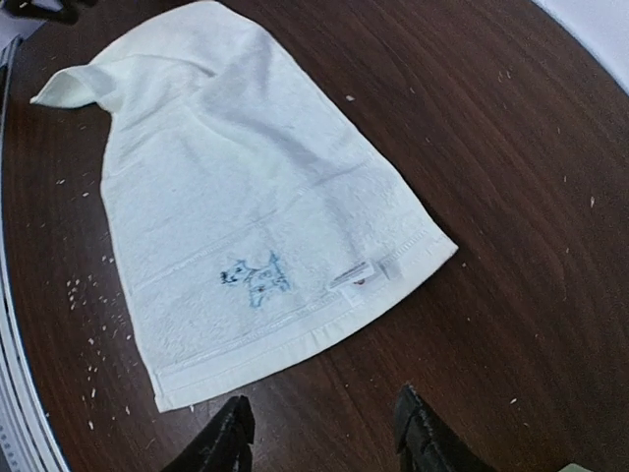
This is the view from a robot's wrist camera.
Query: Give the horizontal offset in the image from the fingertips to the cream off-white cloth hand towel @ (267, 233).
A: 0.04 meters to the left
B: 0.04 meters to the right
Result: A
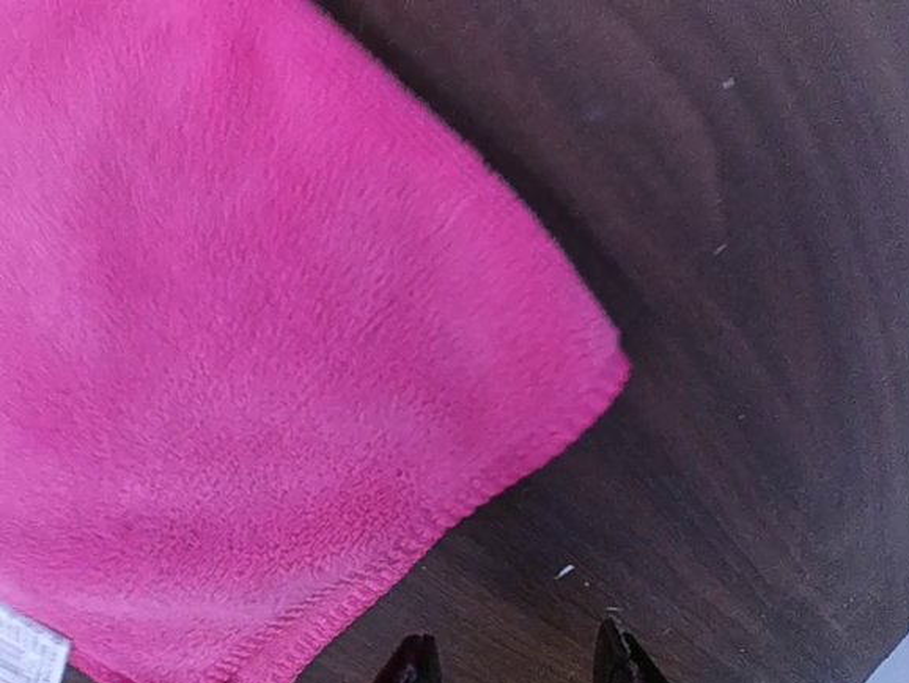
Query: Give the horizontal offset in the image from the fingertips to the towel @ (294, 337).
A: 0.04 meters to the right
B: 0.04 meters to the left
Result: B
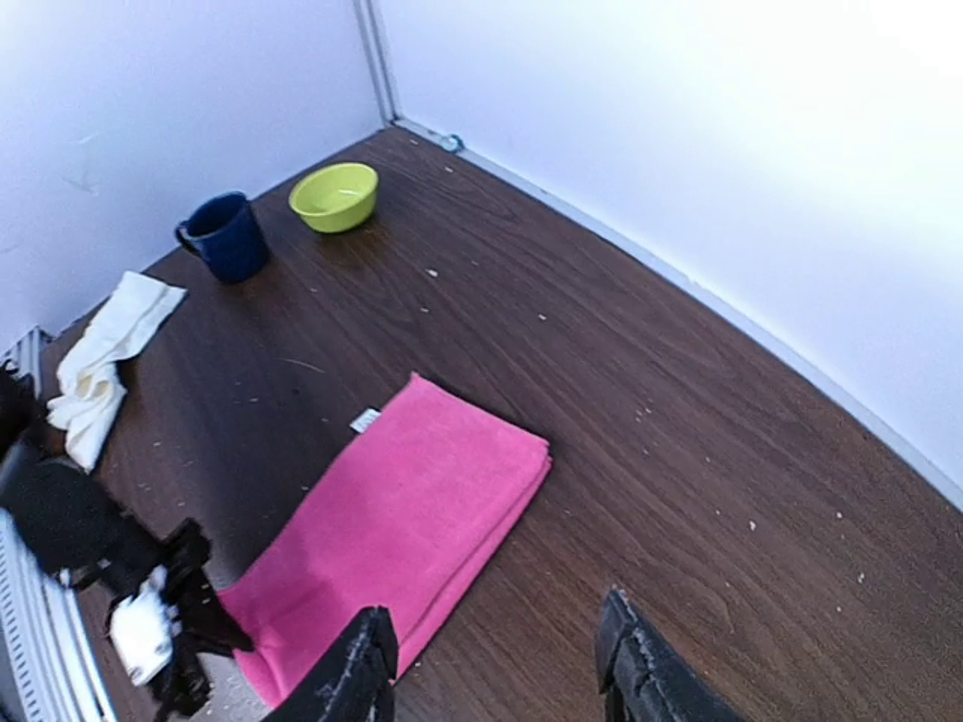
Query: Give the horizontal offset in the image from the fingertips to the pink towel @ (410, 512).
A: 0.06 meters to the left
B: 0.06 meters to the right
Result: A
